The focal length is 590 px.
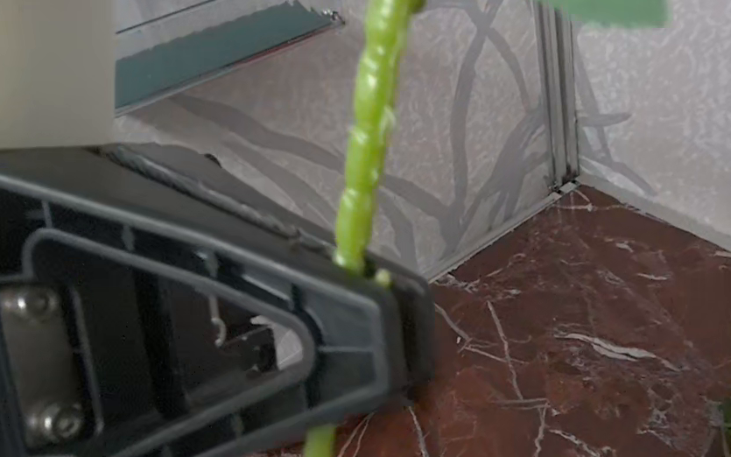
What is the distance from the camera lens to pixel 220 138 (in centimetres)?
64.3

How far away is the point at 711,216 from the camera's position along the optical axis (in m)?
0.68

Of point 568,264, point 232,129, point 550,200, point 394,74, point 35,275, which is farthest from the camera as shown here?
point 550,200

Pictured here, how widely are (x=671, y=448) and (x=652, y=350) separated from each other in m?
0.11

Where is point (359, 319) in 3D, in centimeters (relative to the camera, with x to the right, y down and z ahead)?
(-0.1, 1.3, 8.7)

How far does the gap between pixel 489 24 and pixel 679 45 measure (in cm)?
22.1

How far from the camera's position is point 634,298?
0.62m

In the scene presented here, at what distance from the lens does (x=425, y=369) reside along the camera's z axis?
0.300ft

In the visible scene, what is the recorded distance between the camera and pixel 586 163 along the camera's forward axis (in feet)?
2.77

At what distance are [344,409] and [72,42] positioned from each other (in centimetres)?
9.5

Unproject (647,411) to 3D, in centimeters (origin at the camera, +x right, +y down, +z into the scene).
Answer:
(25.6, 15.6, 50.8)

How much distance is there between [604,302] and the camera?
0.62 meters

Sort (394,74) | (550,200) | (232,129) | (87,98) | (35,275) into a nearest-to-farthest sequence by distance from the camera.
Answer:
(394,74), (35,275), (87,98), (232,129), (550,200)

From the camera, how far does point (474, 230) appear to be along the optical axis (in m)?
0.86

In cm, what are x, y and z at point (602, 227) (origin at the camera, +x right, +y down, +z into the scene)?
(29.8, 0.1, 72.2)

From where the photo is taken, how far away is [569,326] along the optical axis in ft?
2.01

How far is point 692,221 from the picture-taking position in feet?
2.24

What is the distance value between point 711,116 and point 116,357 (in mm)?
682

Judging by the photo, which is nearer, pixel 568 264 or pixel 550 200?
pixel 568 264

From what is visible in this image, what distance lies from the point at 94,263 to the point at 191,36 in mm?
495

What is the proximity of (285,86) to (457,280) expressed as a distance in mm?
291

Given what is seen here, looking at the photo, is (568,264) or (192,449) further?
(568,264)
